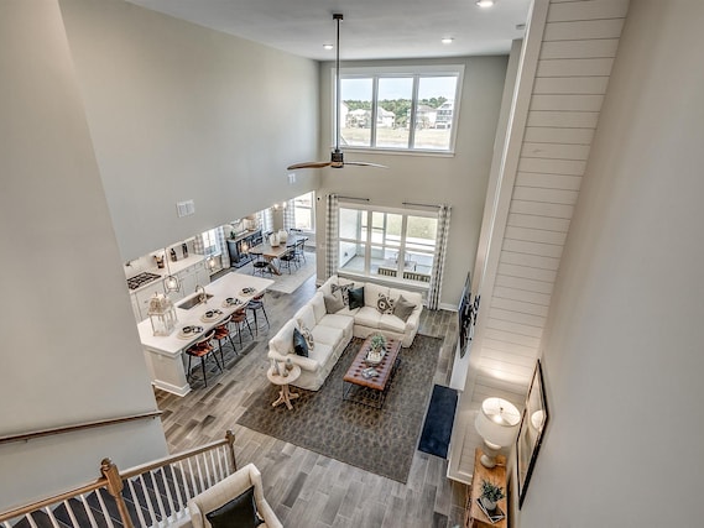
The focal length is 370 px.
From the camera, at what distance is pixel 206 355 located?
234 inches

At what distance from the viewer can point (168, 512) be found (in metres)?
3.47

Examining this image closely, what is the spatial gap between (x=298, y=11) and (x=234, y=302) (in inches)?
187

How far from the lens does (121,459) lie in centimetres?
330

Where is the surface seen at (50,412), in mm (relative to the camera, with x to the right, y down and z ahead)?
(-2158, 1061, 2585)

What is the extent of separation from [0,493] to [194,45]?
15.6 feet

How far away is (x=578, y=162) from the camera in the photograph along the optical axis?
9.33 feet

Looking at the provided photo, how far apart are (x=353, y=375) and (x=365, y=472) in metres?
1.38

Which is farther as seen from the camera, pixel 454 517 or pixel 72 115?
pixel 454 517

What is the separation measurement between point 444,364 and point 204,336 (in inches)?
165

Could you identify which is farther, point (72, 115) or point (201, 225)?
point (201, 225)

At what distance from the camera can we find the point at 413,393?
19.3ft

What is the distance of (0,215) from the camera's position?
2.11m

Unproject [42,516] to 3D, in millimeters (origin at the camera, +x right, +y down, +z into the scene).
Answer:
(-2293, 1870, 2679)

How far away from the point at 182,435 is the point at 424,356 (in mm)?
4144

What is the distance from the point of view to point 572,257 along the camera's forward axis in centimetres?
271

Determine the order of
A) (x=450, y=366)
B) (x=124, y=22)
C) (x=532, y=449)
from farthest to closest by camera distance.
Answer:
(x=450, y=366)
(x=124, y=22)
(x=532, y=449)

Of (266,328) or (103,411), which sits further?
(266,328)

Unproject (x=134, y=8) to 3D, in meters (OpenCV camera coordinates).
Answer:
(-2.24, -2.63, 3.74)

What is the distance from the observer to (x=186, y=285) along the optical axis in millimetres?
8665

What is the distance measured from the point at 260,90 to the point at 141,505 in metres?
5.67

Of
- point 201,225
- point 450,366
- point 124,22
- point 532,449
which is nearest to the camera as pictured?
point 532,449

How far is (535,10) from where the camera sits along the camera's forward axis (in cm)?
258
